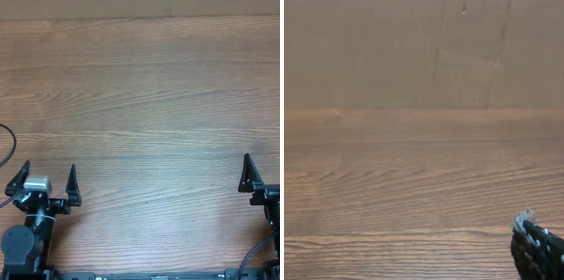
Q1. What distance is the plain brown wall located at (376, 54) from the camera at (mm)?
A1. Roughly 556 millimetres.

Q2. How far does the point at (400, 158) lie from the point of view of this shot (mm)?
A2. Roughly 433 millimetres.

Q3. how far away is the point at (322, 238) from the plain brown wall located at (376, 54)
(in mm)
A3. Roughly 413 millimetres.

